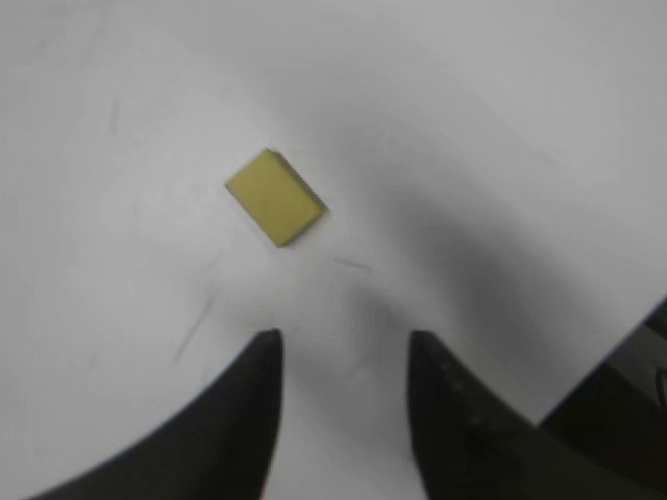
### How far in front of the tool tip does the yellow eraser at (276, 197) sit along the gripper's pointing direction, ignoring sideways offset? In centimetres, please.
7.6cm.

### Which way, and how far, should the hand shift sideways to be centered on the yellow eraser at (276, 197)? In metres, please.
0.023m left.

